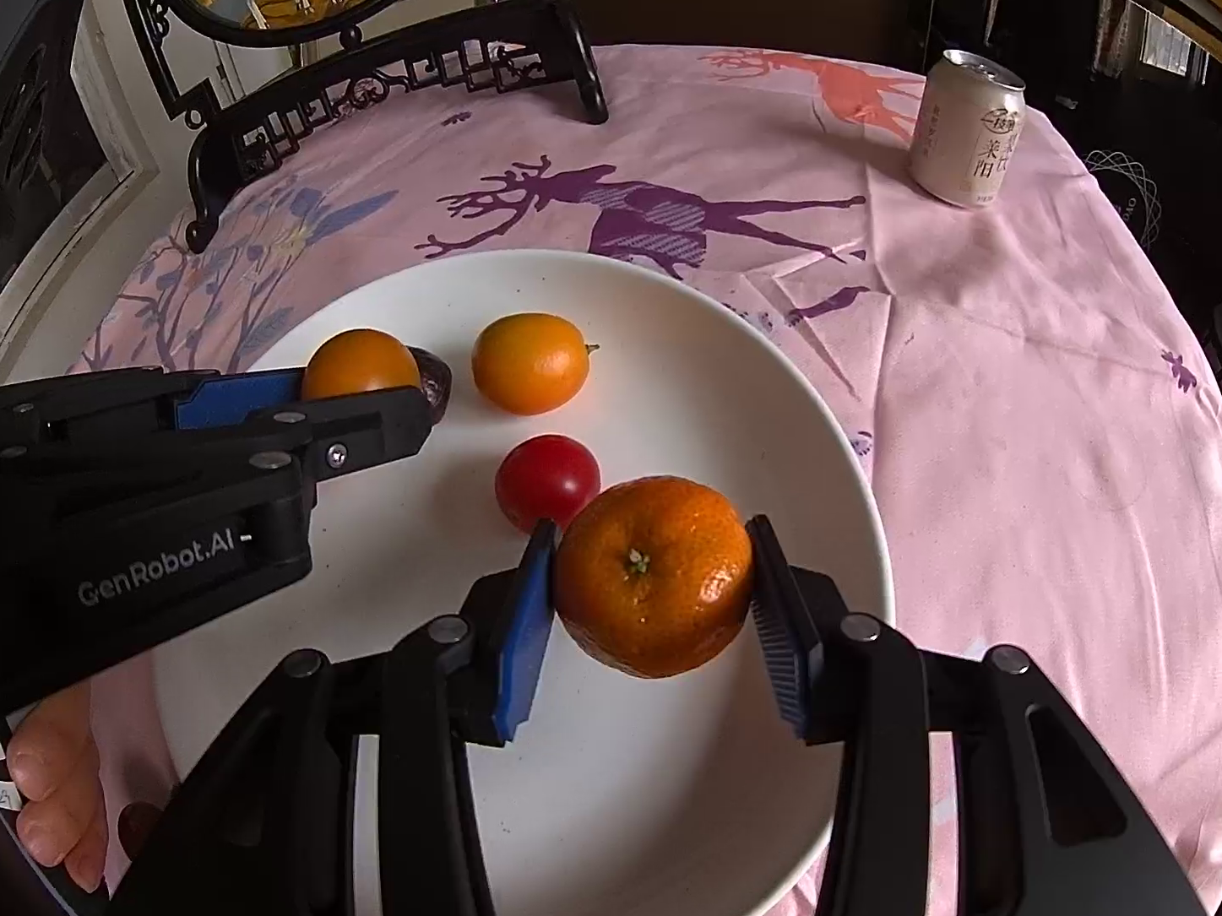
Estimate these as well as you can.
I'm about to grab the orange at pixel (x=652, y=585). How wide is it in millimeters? 40
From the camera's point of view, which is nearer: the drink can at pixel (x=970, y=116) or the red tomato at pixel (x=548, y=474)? red tomato
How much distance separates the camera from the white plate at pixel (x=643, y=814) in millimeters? 110
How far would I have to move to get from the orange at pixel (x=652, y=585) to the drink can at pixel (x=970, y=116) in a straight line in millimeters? 289
